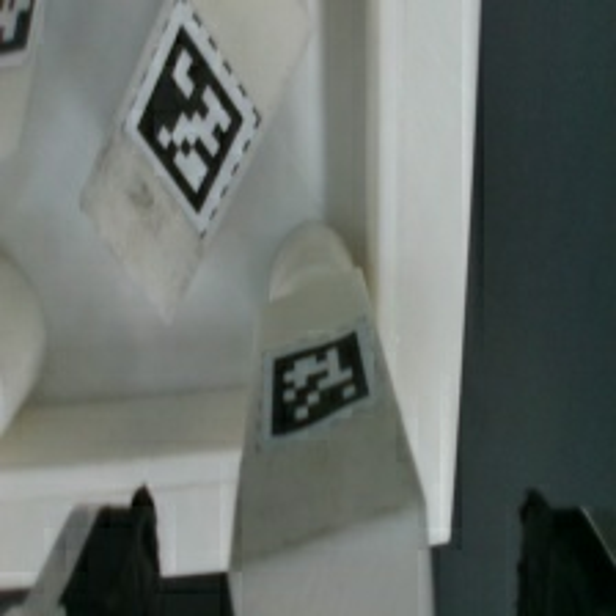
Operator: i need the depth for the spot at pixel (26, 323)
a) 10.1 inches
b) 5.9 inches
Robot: b
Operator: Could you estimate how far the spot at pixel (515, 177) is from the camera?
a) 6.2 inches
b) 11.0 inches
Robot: a
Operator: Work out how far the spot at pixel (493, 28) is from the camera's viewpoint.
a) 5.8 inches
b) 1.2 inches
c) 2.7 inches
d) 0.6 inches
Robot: a
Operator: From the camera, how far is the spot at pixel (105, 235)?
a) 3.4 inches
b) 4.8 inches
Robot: b
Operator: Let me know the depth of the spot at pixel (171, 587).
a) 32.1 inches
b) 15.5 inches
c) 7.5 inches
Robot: c
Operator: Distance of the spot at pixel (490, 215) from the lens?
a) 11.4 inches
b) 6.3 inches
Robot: b
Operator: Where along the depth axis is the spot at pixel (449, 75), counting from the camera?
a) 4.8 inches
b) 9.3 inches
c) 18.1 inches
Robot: a
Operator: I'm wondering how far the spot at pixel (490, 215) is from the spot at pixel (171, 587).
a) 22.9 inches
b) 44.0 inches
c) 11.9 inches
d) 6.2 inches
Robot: d
